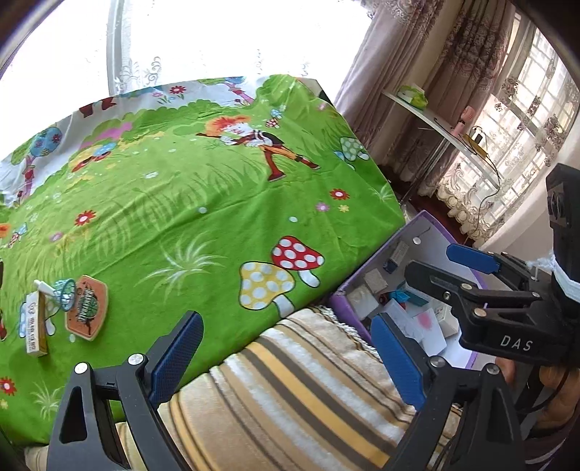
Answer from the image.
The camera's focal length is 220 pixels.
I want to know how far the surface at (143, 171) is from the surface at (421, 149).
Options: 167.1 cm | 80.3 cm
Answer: 167.1 cm
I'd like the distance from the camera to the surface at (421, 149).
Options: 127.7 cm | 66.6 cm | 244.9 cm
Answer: 127.7 cm
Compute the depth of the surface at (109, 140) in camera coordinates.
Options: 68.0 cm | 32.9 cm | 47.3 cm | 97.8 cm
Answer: 32.9 cm
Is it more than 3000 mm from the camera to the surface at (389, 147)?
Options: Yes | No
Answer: No
